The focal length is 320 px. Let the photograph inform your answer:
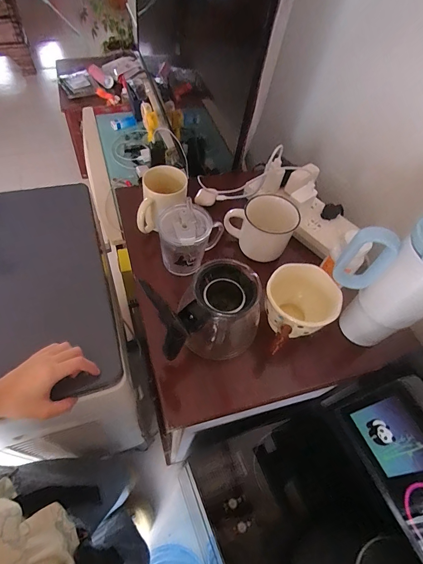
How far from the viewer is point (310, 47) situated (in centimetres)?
74.3

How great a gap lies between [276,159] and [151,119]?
2.621ft

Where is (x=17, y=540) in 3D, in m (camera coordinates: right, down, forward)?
(-0.172, 0.229, 0.260)

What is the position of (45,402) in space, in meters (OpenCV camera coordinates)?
(-0.217, 0.157, 0.392)

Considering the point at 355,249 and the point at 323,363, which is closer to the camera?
the point at 355,249

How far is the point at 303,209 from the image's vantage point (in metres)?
0.63

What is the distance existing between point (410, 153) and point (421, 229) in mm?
351

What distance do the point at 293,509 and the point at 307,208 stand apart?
634 millimetres

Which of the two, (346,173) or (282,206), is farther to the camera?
(346,173)

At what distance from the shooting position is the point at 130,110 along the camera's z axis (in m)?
1.43

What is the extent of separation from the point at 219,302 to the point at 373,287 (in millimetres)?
212

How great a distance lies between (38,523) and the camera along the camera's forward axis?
31.9 centimetres

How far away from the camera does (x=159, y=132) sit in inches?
46.71

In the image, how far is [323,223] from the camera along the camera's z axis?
638 mm

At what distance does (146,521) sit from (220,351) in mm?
958

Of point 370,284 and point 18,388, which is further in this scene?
point 370,284

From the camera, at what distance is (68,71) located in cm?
175.8

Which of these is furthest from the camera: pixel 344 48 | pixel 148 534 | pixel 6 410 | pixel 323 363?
pixel 148 534

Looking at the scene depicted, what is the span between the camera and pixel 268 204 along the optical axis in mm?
559

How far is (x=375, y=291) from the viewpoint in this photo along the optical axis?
0.45 meters

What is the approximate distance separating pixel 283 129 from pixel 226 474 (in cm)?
81.0

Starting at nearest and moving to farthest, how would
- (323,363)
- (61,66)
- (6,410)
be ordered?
(6,410) → (323,363) → (61,66)

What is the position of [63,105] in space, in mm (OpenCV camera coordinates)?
(-824, -979, 1723)
